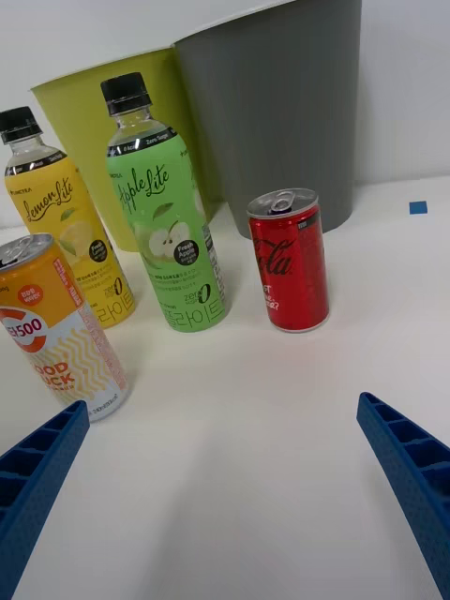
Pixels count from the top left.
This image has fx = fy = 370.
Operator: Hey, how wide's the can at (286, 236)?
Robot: 0.050 metres
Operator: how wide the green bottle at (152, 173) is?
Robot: 0.060 metres
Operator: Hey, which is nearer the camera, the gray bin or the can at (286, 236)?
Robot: the can
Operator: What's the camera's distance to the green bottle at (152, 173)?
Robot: 0.261 metres
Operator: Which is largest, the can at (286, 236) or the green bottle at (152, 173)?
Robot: the green bottle
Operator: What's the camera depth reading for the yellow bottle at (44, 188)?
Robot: 0.301 metres
